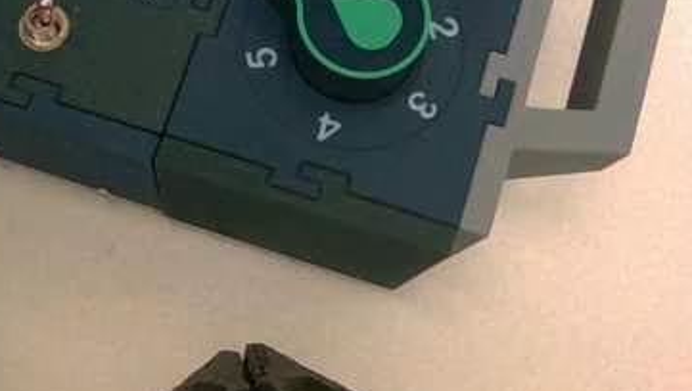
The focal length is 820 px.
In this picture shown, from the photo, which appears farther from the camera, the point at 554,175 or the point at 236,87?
the point at 554,175

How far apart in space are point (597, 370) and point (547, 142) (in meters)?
0.10

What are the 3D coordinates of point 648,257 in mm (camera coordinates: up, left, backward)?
(-25, -115, -342)

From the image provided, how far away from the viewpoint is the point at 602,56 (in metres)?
0.31

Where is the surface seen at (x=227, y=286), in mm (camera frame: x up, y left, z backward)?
(-35, 46, -311)

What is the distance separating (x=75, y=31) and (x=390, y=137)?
4.32 inches

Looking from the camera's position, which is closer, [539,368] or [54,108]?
[54,108]

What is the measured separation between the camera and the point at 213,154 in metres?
0.26

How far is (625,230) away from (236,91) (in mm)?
168

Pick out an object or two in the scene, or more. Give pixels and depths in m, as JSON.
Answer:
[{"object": "toggles", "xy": [41, 20], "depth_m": 0.263}]

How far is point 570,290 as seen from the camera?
1.093 feet

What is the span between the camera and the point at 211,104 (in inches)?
10.47

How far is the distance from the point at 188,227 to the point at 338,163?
0.08 metres

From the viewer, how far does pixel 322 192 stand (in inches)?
10.45

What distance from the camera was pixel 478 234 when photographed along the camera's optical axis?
0.27 m

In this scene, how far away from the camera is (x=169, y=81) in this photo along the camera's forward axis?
266mm

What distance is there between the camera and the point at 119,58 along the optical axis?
0.27 m
